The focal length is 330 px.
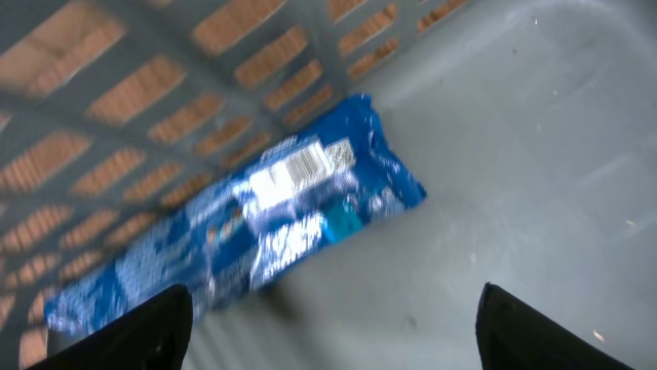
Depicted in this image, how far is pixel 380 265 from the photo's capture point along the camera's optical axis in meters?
0.181

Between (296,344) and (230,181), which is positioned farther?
(296,344)

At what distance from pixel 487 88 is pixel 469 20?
0.118 ft

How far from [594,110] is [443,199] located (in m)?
0.090

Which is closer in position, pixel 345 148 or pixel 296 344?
pixel 345 148

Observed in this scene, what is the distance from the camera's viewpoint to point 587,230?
0.547ft

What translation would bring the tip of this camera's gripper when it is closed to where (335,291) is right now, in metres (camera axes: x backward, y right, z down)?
(-0.089, 0.003, 0.024)

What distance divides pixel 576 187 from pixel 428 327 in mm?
105

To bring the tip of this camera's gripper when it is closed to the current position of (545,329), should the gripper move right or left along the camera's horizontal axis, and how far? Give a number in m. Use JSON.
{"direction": "right", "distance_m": 0.045}

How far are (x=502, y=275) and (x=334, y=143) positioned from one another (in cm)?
11.0

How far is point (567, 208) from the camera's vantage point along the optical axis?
6.65 inches

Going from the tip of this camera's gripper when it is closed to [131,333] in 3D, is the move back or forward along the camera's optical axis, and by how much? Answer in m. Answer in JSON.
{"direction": "back", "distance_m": 0.027}

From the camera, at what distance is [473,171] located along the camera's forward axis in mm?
176

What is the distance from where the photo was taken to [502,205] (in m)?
0.174

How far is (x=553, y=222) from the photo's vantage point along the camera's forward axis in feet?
0.556

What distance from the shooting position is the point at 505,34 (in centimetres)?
17.3

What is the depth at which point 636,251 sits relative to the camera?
163mm

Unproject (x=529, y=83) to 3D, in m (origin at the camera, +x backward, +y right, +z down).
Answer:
(-0.175, 0.105, -0.054)

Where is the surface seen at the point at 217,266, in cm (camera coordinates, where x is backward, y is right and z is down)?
(-16.5, -5.6, 4.0)

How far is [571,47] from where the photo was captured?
17.3 cm

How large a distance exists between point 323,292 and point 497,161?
117 mm

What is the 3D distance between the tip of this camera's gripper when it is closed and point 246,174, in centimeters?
8.9

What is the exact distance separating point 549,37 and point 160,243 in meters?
0.229

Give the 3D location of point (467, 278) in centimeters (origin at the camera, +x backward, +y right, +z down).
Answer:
(-17.3, 7.2, 4.8)
